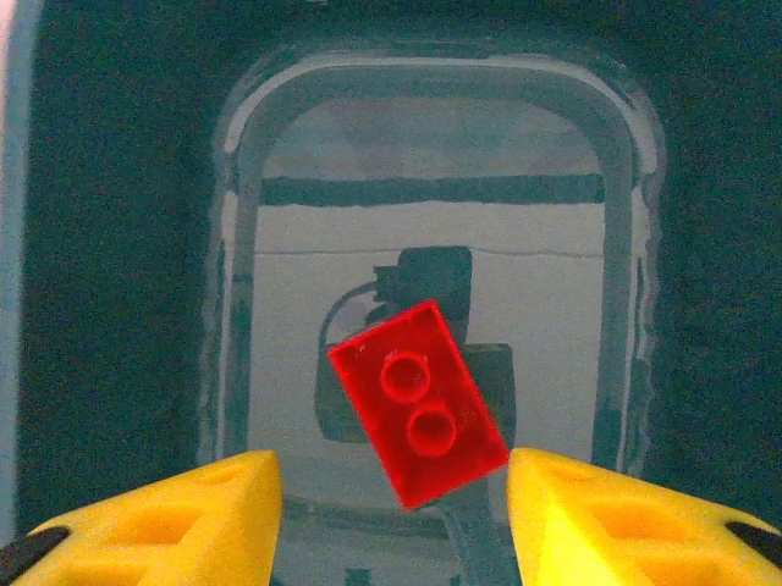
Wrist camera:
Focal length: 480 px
Are my fingertips within 2 cm of the red two-stud brick?
Answer:
no
